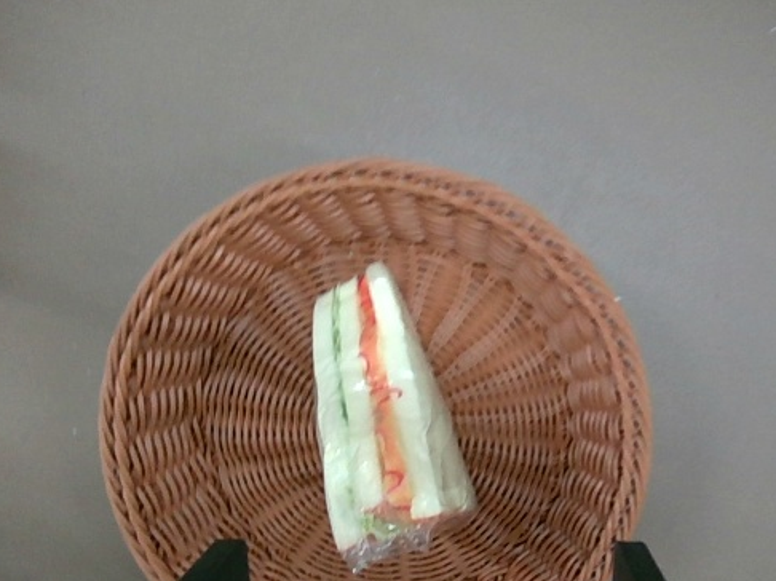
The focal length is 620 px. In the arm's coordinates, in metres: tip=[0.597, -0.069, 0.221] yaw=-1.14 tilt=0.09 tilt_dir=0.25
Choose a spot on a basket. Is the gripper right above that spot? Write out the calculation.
Basket: pixel (518, 393)
Spot straight below the gripper: (450, 440)
Error right in the image ~ 0.037 m
Error up in the image ~ 0.012 m
Image right, in the arm's axes = (cos(yaw), sin(yaw)) = (cos(-1.14), sin(-1.14)) = (0.418, -0.909)
Image up, in the arm's axes = (-sin(yaw), cos(yaw)) = (0.909, 0.418)
Move = error right * image right + error up * image up = 0.037 * (0.418, -0.909) + 0.012 * (0.909, 0.418) = (0.026, -0.029) m
Goal = tip + move = (0.597, -0.069) + (0.026, -0.029) = (0.623, -0.098) m
Length of the move = sqrt(0.026**2 + (-0.029)**2) = 0.039 m
Lined up (within 0.02 m)? 0.039 >= 0.02, so no
